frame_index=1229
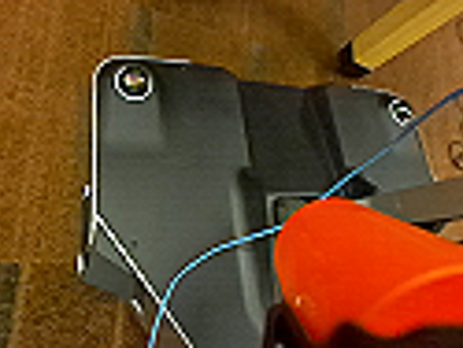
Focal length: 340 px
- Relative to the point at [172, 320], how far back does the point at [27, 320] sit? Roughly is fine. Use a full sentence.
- The point at [27, 320] is more remote from the camera than the point at [172, 320] by 23 cm.
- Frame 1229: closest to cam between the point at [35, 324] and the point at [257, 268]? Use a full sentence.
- From the camera's viewpoint, the closer of the point at [35, 324] and the point at [257, 268] is the point at [257, 268].
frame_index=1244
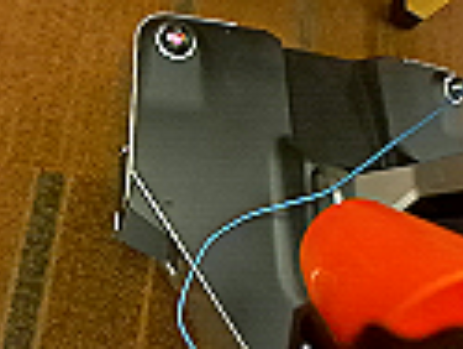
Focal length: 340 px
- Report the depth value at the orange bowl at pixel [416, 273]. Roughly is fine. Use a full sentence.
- The distance between the lens and the orange bowl at pixel [416, 273] is 11 cm.
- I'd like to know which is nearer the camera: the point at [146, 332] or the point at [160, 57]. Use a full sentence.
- When the point at [146, 332] and the point at [160, 57] are compared by distance to the camera, the closer is the point at [160, 57].
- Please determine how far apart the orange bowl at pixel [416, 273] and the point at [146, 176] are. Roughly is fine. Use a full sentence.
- As the crow flies, the orange bowl at pixel [416, 273] to the point at [146, 176] is 37 cm.
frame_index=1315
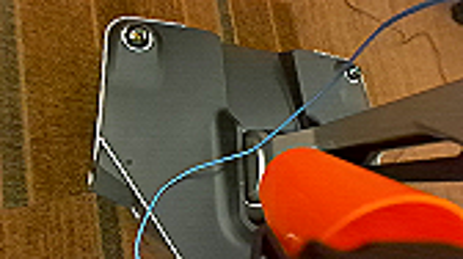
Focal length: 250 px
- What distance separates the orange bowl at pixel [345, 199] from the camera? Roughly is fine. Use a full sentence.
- From where the picture was taken, the orange bowl at pixel [345, 199] is about 11 cm away.
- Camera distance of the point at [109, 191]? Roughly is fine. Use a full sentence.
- Looking through the camera, the point at [109, 191] is about 40 cm away.
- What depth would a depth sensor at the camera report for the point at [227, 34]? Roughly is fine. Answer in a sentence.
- The camera's distance to the point at [227, 34] comes out to 88 cm.
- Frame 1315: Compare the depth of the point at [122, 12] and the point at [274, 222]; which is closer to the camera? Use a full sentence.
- For the point at [122, 12] versus the point at [274, 222], closer to the camera is the point at [274, 222].
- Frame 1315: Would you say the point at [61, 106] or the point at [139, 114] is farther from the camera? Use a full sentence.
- As for the point at [61, 106] and the point at [139, 114], the farther away is the point at [61, 106].
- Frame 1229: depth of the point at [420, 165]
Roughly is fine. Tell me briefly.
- The point at [420, 165] sits 66 cm from the camera.
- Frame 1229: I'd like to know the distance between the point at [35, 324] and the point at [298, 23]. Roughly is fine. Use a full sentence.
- The distance from the point at [35, 324] to the point at [298, 23] is 95 cm.
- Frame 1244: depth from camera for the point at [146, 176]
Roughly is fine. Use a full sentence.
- In camera coordinates, the point at [146, 176] has a depth of 44 cm.
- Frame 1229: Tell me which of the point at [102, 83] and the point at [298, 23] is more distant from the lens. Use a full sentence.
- As for the point at [102, 83] and the point at [298, 23], the farther away is the point at [298, 23].
